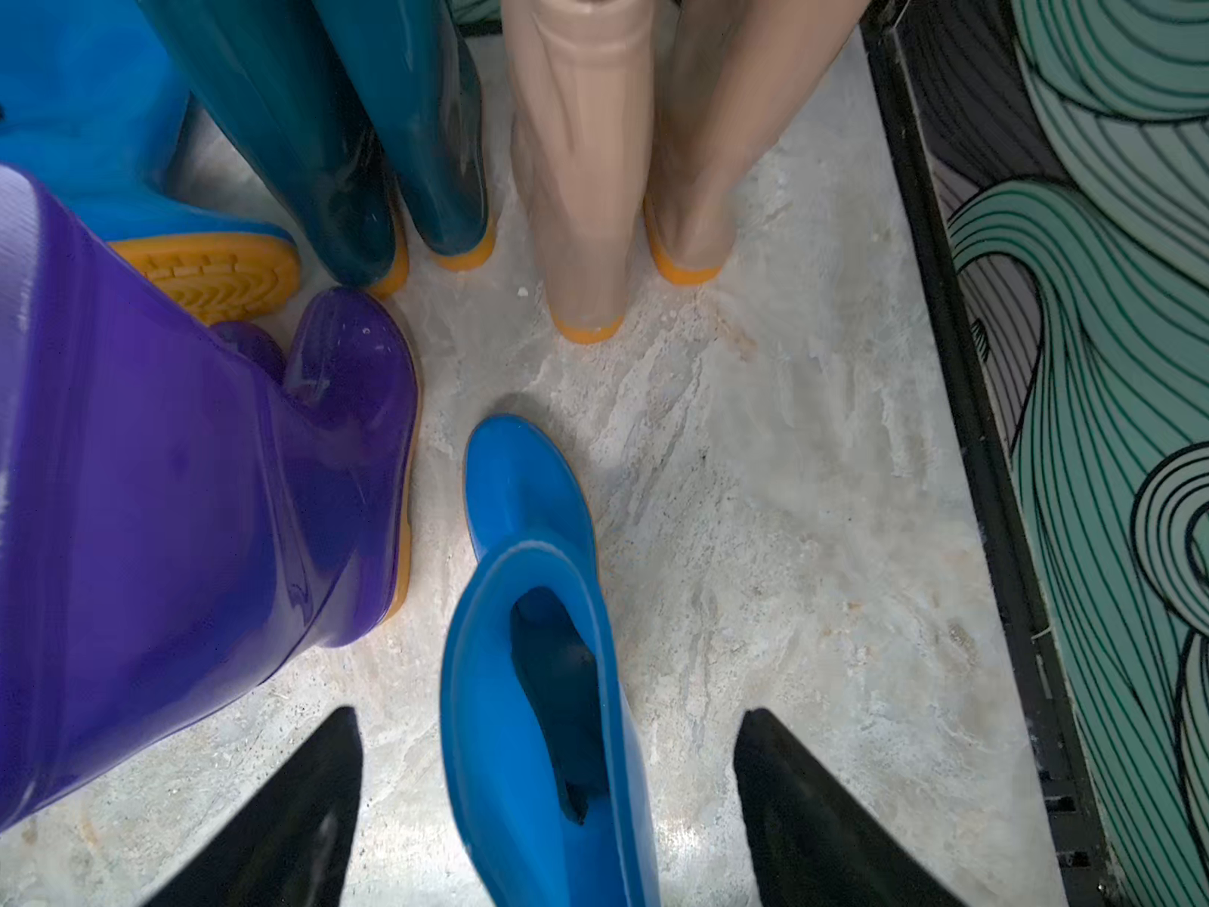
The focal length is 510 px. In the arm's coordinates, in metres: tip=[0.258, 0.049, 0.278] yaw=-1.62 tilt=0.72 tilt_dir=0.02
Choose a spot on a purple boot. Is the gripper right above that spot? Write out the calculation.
Purple boot: at (112, 518)
Going straight down, the gripper lands at: (563, 631)
Gap right in the image ≈ -0.122 m
Gap up in the image ≈ 0.042 m
Image right, in the arm's axes = (cos(yaw), sin(yaw)) = (cos(-1.62), sin(-1.62)) = (-0.049, -0.999)
Image up, in the arm's axes = (-sin(yaw), cos(yaw)) = (0.999, -0.049)
Move = gap right * image right + gap up * image up = -0.122 * (-0.049, -0.999) + 0.042 * (0.999, -0.049) = (0.048, 0.120) m
New position = tip + move = (0.258, 0.049) + (0.048, 0.120) = (0.306, 0.169) m
Distance to move = sqrt(0.048^2 + 0.120^2) = 0.129 m
Lined up (within 0.02 m)? 0.129 >= 0.02, so no
